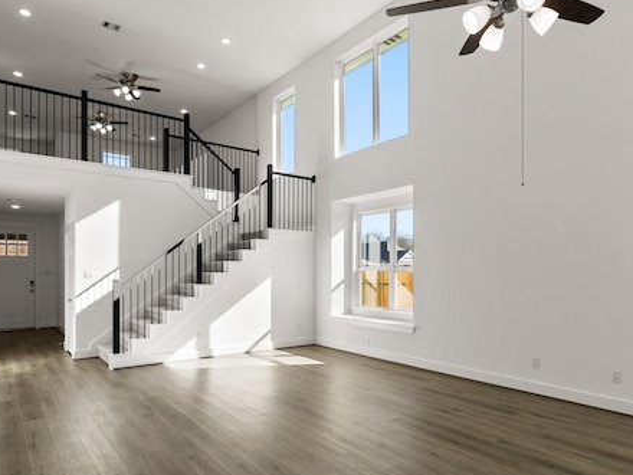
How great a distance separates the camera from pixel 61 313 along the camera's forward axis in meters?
10.6

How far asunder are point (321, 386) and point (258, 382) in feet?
2.55

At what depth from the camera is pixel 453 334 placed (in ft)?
17.8

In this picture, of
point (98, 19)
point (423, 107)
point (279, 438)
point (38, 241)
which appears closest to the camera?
point (279, 438)

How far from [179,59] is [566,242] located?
7.30 metres

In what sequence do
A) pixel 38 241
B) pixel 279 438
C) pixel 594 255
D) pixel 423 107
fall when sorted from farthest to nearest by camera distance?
pixel 38 241 → pixel 423 107 → pixel 594 255 → pixel 279 438

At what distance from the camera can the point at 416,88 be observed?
240 inches

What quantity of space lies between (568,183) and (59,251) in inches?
428

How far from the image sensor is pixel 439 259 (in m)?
5.69

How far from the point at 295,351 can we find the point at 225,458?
4.12 m

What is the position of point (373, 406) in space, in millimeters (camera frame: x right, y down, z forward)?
(555, 1639, 4251)

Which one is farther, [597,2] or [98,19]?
[98,19]

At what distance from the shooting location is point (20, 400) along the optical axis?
15.2 feet

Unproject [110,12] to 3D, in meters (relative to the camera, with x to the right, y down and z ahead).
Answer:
(-3.09, -3.37, 6.96)

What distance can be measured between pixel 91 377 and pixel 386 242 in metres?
4.49

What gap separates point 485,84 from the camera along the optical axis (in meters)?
5.20

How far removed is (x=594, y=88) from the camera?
4.24m

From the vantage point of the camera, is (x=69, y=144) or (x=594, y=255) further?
(x=69, y=144)

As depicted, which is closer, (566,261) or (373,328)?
(566,261)

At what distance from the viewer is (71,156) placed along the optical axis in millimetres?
12081

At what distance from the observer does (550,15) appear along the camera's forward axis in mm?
2889

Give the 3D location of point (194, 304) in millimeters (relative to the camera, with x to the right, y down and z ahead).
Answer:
(-1824, 1016, 6795)

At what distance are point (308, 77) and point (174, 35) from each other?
7.74 feet
